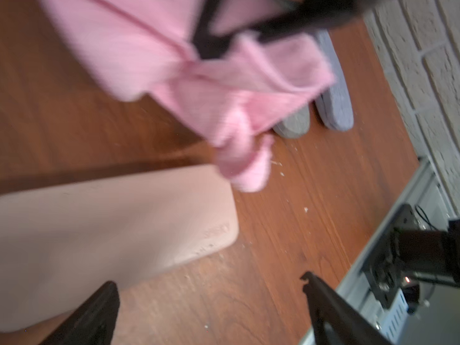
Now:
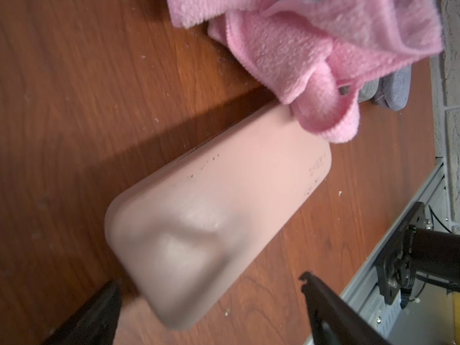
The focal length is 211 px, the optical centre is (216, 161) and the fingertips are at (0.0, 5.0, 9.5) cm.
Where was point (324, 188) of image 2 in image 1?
[286, 208]
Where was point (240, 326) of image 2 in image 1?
[221, 337]
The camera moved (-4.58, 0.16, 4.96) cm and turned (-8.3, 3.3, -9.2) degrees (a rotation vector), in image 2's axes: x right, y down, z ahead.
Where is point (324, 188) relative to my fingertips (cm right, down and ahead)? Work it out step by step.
In image 1: (286, 208)
Lens distortion: small
Without the rotation = (286, 208) rotated by (8.3, -3.3, 9.2) degrees = (266, 185)
Disparity in x = 266 - 324 = -58 px
Pixels from centre = 266 - 216 = 50 px
Depth = (focal length * move right - pixels from centre * move ahead) / disparity = (211 * (-4.58) - 50 * 4.96) / (-58) = (-966.38 - 248) / (-58) = -1214.38 / (-58) = 20.9 cm
Right of the camera ≈ 10.7 cm
Down from the camera ≈ 2.5 cm
From the fingertips = (right, down, depth) - fingertips = (10.7, 2.5, 20.9) - (0.0, 5.0, 9.5) = (10.7, -2.5, 11.4) cm
Is that point where the fingertips would close? no
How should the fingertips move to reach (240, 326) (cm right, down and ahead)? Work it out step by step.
In image 1: (221, 337)
Lens distortion: small
Without the rotation = (221, 337) rotated by (8.3, -3.3, 9.2) degrees = (186, 289)
Disparity in x = 186 - 240 = -54 px
Pixels from centre = 186 - 216 = -30 px
Depth = (focal length * move right - pixels from centre * move ahead) / disparity = (211 * (-4.58) - (-30) * 4.96) / (-54) = (-966.38 - (-148.8)) / (-54) = -817.58 / (-54) = 15.1 cm
Right of the camera ≈ 1.7 cm
Down from the camera ≈ 11.0 cm
From the fingertips = (right, down, depth) - fingertips = (1.7, 11.0, 15.1) - (0.0, 5.0, 9.5) = (1.7, 6.0, 5.6) cm
Is that point where the fingertips would close? no
